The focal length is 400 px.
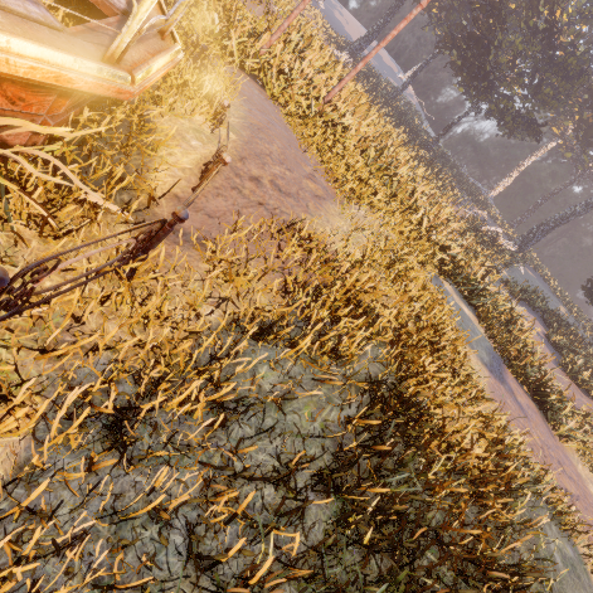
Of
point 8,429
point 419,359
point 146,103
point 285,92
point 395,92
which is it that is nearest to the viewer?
point 8,429

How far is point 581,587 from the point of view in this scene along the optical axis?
5543mm

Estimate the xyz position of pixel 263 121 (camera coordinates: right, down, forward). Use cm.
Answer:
(-69, -379, 863)

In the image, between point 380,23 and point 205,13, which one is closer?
point 205,13

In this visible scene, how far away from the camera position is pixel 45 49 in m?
3.02

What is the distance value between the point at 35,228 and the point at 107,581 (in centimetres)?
329

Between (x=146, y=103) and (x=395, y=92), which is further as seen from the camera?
(x=395, y=92)

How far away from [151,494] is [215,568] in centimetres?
75

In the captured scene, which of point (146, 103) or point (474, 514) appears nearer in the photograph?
point (474, 514)

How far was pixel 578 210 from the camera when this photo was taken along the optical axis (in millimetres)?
34069

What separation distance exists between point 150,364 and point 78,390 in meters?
0.61

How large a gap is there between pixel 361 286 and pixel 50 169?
4.53 metres

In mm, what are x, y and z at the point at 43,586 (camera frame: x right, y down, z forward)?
(-1566, 1798, 2656)

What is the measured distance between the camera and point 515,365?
1131cm

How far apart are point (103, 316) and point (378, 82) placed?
194 ft

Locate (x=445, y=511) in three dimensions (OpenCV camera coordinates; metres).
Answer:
(1.71, 2.45, 4.60)

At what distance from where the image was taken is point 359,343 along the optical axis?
517 cm

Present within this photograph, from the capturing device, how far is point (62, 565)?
2.77 meters

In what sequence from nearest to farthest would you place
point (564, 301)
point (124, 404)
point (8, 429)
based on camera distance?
point (8, 429)
point (124, 404)
point (564, 301)

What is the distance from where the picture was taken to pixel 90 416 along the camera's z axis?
3.24 metres

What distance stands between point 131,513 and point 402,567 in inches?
98.6

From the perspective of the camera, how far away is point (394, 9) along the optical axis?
148 feet

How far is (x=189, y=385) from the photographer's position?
3.71m
